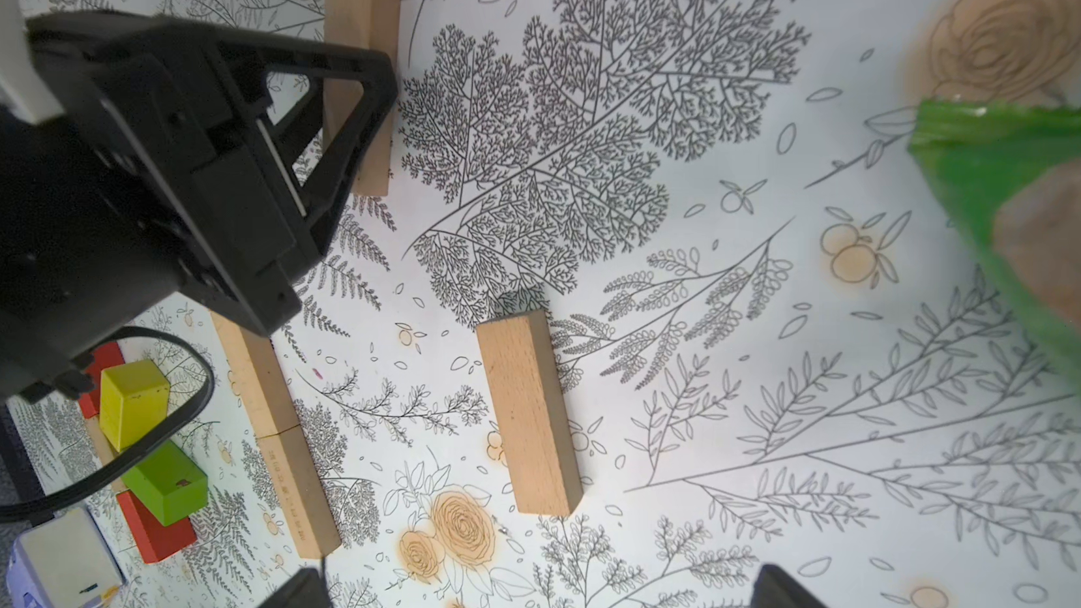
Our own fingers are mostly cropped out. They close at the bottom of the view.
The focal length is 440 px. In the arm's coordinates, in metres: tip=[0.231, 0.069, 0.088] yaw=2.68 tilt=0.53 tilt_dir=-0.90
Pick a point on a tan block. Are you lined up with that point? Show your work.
Tan block: pixel (516, 344)
Spot straight below the gripper: (637, 435)
Error right in the image ≈ -0.044 m
Error up in the image ≈ 0.031 m
Image right, in the arm's axes = (cos(yaw), sin(yaw)) = (cos(2.68), sin(2.68)) = (-0.895, 0.445)
Image up, in the arm's axes = (-sin(yaw), cos(yaw)) = (-0.445, -0.895)
Move = error right * image right + error up * image up = -0.044 * (-0.895, 0.445) + 0.031 * (-0.445, -0.895) = (0.026, -0.047) m
New position = tip + move = (0.231, 0.069) + (0.026, -0.047) = (0.257, 0.022) m
Length of the move = sqrt(0.026^2 + (-0.047)^2) = 0.054 m
Lined up (within 0.02 m)? 0.054 >= 0.02, so no
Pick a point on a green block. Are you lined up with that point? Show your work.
Green block: pixel (168, 482)
Spot straight below the gripper: (637, 435)
Error right in the image ≈ -0.342 m
Error up in the image ≈ -0.105 m
Image right, in the arm's axes = (cos(yaw), sin(yaw)) = (cos(2.68), sin(2.68)) = (-0.895, 0.445)
Image up, in the arm's axes = (-sin(yaw), cos(yaw)) = (-0.445, -0.895)
Move = error right * image right + error up * image up = -0.342 * (-0.895, 0.445) + (-0.105) * (-0.445, -0.895) = (0.353, -0.058) m
New position = tip + move = (0.231, 0.069) + (0.353, -0.058) = (0.584, 0.011) m
Length of the move = sqrt(0.353^2 + (-0.058)^2) = 0.358 m
Lined up (within 0.02 m)? 0.358 >= 0.02, so no
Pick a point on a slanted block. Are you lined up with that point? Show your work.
Slanted block: pixel (133, 384)
Spot straight below the gripper: (637, 435)
Error right in the image ≈ -0.366 m
Error up in the image ≈ -0.038 m, after correcting for the viewing angle (in raw pixels, the point is above the landing spot)
Image right, in the arm's axes = (cos(yaw), sin(yaw)) = (cos(2.68), sin(2.68)) = (-0.895, 0.445)
Image up, in the arm's axes = (-sin(yaw), cos(yaw)) = (-0.445, -0.895)
Move = error right * image right + error up * image up = -0.366 * (-0.895, 0.445) + (-0.038) * (-0.445, -0.895) = (0.344, -0.129) m
New position = tip + move = (0.231, 0.069) + (0.344, -0.129) = (0.575, -0.060) m
Length of the move = sqrt(0.344^2 + (-0.129)^2) = 0.367 m
Lined up (within 0.02 m)? 0.367 >= 0.02, so no
